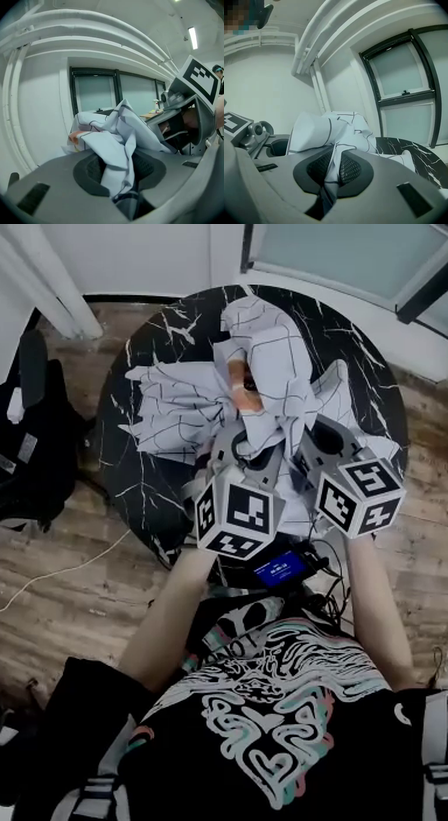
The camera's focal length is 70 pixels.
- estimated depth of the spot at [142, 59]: 1.17 meters
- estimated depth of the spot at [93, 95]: 1.19 meters
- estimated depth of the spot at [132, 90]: 1.56 meters
